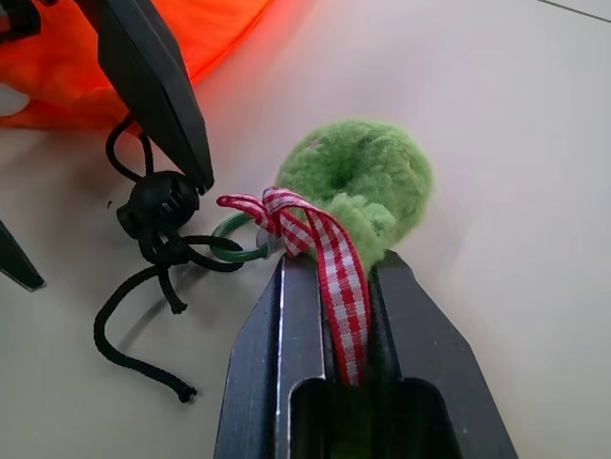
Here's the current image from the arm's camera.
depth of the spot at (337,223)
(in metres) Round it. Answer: Estimated at 0.08 metres.
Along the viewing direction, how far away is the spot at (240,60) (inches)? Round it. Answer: The spot at (240,60) sits about 7 inches away.
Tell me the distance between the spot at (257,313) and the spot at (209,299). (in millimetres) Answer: Roughly 53 millimetres.
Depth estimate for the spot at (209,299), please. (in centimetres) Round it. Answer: Around 12 centimetres.
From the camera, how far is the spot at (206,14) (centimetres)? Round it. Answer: I'd estimate 18 centimetres.
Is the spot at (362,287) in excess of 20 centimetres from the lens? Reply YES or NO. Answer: NO.
